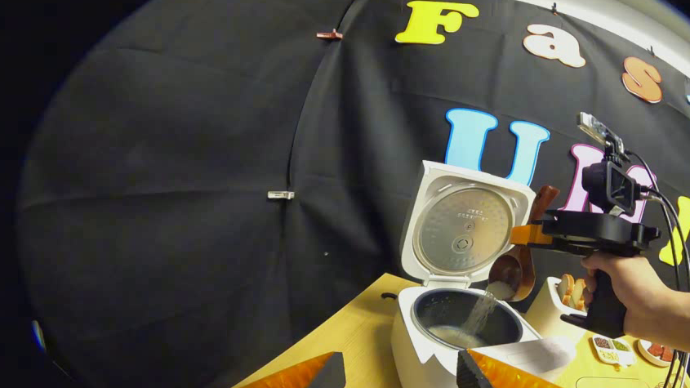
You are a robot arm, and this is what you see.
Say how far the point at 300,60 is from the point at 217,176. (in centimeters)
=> Approximately 52.5cm.
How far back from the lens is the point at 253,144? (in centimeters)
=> Roughly 77.0cm from the viewpoint.
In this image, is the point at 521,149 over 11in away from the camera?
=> yes
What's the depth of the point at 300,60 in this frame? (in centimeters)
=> I'd estimate 81.8cm.
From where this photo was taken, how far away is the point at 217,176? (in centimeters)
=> The depth is 68.4cm.
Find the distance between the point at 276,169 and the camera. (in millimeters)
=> It's roughly 873mm from the lens.
